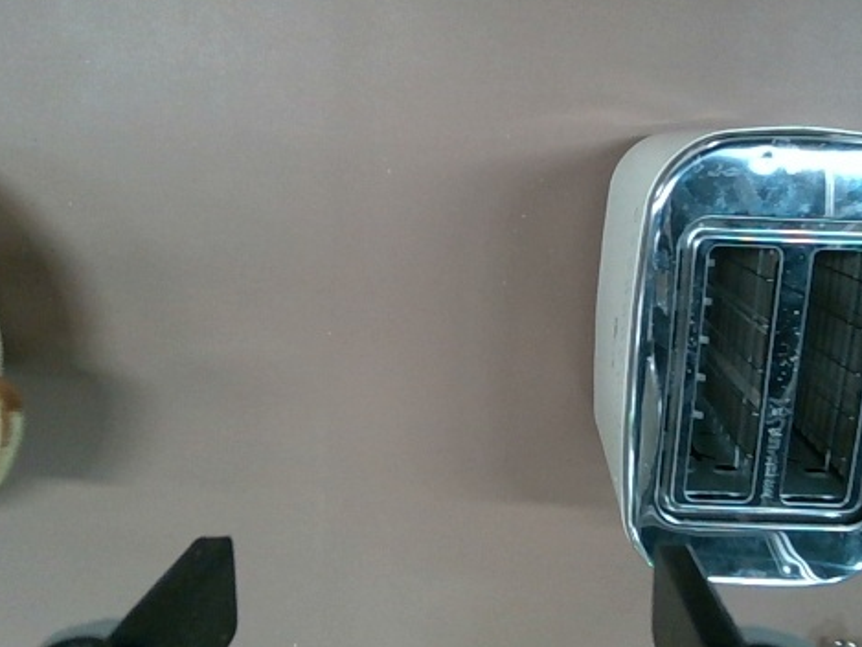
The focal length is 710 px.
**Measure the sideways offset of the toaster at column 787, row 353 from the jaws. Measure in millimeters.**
Laterally, the toaster at column 787, row 353 lies away from the gripper tips by 161 millimetres right.

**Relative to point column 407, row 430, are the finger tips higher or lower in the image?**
The finger tips are lower in the image.

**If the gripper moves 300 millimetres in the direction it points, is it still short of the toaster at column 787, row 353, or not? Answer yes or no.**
No

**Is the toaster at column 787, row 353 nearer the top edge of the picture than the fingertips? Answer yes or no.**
Yes.

